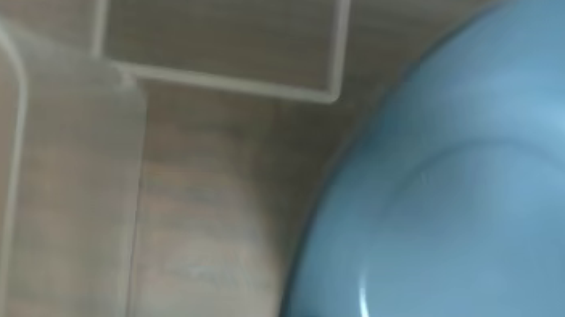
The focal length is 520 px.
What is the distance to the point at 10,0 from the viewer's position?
0.165 metres

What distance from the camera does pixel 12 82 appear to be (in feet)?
0.540

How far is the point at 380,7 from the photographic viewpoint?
183 mm

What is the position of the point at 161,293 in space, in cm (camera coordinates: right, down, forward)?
(-3.8, 4.4, 17.0)

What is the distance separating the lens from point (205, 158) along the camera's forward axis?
0.567 ft

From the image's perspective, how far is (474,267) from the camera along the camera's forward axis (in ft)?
0.548

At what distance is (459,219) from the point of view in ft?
0.547

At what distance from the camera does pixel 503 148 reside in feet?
0.546

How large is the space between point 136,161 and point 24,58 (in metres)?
0.045

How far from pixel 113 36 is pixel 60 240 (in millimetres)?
66

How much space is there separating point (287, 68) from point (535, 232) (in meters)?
0.100

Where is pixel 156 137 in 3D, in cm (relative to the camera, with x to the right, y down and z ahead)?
(-4.0, -0.7, 17.1)

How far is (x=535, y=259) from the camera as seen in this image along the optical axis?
16.9cm

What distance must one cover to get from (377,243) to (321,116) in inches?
1.86

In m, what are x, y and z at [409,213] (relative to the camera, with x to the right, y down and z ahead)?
(0.041, 0.018, 0.165)

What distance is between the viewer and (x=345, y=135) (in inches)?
7.08

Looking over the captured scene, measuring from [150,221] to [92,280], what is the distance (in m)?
0.025

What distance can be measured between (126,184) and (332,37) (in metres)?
0.084
